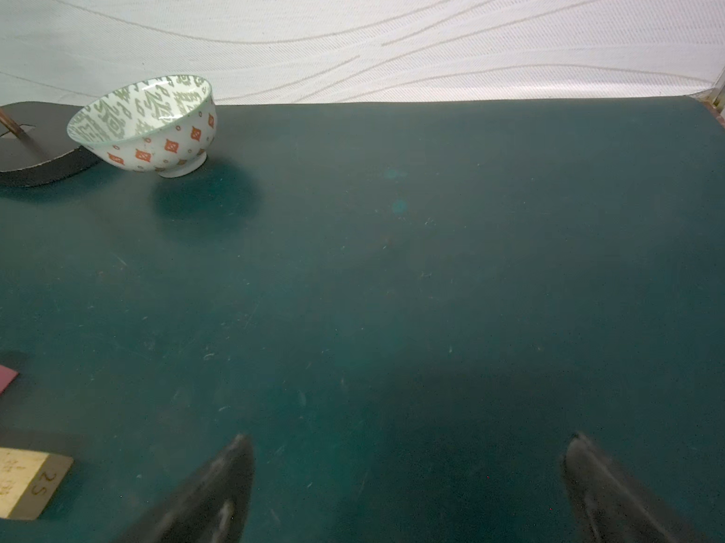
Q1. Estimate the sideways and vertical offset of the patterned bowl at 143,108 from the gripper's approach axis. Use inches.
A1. It's 10.7 inches left and 3.5 inches up.

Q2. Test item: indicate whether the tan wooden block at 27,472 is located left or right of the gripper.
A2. For the tan wooden block at 27,472, it's left.

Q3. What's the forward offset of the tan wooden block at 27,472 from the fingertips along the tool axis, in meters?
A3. 0.032 meters forward.

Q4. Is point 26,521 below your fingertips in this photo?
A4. Yes.

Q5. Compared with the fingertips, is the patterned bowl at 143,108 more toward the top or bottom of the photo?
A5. The patterned bowl at 143,108 is nearer the top of the photo than the fingertips.

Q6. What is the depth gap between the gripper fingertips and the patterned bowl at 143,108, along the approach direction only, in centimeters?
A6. Roughly 30.5 centimeters ahead of the tips.

